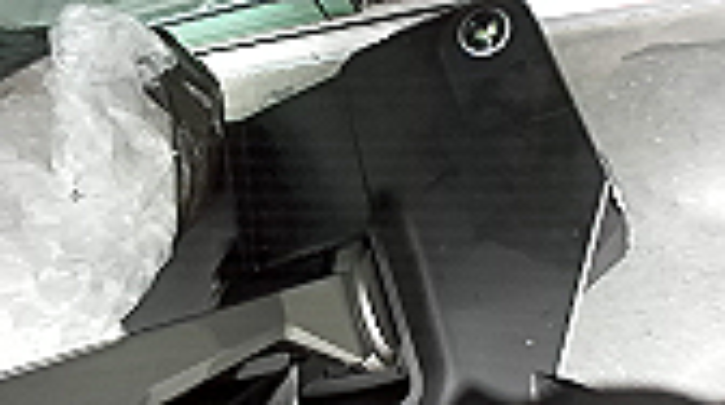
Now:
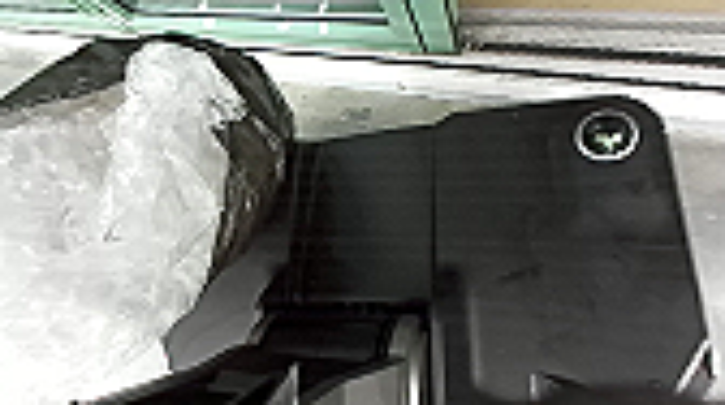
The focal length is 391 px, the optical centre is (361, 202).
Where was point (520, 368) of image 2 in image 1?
[462, 257]
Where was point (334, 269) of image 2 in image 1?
[281, 228]
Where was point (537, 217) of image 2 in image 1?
[445, 122]
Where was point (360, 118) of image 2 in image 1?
[284, 97]
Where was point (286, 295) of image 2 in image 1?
[244, 265]
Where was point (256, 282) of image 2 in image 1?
[210, 261]
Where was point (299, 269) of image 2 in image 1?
[250, 238]
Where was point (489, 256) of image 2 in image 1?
[413, 169]
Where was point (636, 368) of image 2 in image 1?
[557, 224]
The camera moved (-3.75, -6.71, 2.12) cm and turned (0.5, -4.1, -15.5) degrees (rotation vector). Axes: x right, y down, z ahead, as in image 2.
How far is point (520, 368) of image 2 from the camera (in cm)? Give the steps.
In image 1: (462, 257)
Lens distortion: small
Corrected for the turn = (462, 257) rotated by (-0.5, 4.1, 15.5) degrees = (473, 291)
Disparity in y = 291 - 368 = -77 px
Pixels from centre = 291 - 202 = 89 px
Depth = (focal length * move down - pixels from centre * move ahead) / disparity = (391 * (-6.71) - 89 * 2.12) / (-77) = (-2623.61 - 188.68) / (-77) = -2812.29 / (-77) = 36.5 cm
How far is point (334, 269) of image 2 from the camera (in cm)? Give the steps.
In image 1: (281, 228)
Lens distortion: small
Corrected for the turn = (281, 228) rotated by (-0.5, 4.1, 15.5) degrees = (305, 213)
Disparity in y = 213 - 269 = -56 px
Pixels from centre = 213 - 202 = 11 px
Depth = (focal length * move down - pixels from centre * move ahead) / disparity = (391 * (-6.71) - 11 * 2.12) / (-56) = (-2623.61 - 23.32) / (-56) = -2646.93 / (-56) = 47.3 cm
